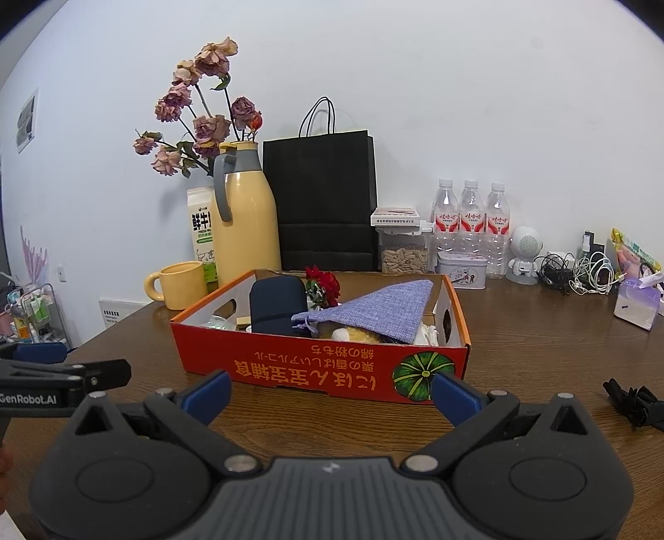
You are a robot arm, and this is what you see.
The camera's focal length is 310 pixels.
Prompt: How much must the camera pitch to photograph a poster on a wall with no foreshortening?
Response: 15 deg

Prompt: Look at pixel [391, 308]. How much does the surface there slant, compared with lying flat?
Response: 18 deg

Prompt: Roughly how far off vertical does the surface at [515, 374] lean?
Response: 90 deg

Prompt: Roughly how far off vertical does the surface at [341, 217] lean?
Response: 4 deg

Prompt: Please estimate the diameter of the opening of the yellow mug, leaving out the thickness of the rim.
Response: 8.3 cm

